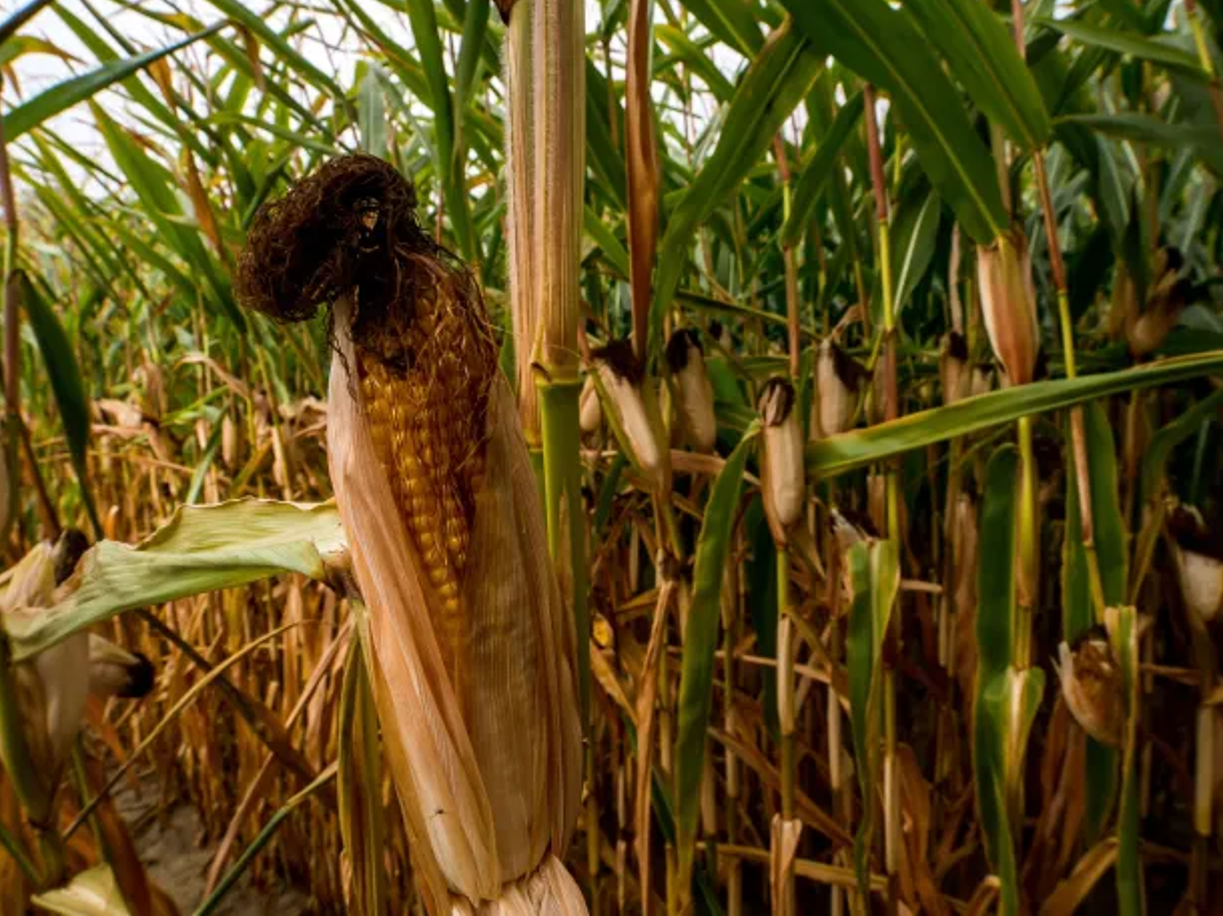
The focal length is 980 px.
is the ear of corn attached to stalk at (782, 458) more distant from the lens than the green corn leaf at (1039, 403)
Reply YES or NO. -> YES
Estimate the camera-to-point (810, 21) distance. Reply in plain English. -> Around 84.2 cm.
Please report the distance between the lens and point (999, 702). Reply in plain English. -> It's 106.8 cm away.
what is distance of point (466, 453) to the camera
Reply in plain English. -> Depth: 68.0 cm.
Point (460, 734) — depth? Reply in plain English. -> 64.9 cm or so.
